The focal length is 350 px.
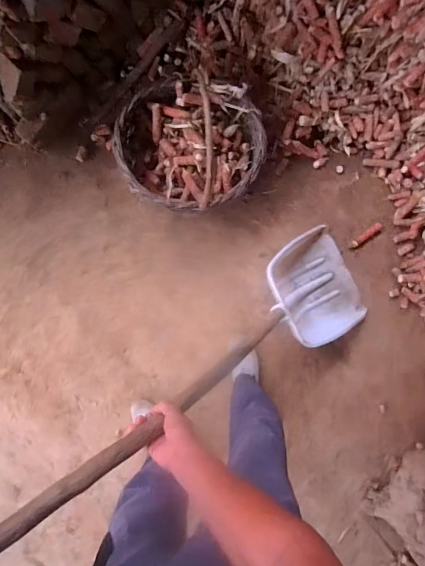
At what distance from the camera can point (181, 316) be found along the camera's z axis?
1.22 metres

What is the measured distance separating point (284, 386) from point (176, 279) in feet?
1.88

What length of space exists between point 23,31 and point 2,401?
1146mm

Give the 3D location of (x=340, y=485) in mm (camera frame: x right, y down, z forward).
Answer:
(481, 763, 1308)

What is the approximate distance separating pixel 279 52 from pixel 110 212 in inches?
31.88

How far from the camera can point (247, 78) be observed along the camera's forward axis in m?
1.29

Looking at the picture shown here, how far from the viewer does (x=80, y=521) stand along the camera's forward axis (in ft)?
4.06

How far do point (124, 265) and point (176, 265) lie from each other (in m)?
0.20

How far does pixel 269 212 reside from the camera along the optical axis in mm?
1326

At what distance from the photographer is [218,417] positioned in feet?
4.01

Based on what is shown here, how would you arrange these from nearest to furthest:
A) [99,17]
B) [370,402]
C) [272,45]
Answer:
[99,17] < [272,45] < [370,402]

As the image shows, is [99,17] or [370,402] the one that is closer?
[99,17]

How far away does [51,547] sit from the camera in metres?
1.24

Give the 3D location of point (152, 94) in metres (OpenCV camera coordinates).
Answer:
(-0.189, -0.598, 1.103)

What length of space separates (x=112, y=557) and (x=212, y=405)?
2.138 ft

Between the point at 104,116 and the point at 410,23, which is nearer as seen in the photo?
the point at 410,23

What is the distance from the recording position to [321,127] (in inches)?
50.73

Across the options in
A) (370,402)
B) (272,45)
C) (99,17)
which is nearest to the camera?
(99,17)

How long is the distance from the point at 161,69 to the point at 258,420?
1270mm

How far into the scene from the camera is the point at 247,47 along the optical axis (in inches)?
48.64

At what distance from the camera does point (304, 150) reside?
4.328ft

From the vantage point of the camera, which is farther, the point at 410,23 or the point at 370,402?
the point at 370,402

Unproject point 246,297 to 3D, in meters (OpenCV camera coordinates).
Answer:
(0.124, 0.053, 1.250)
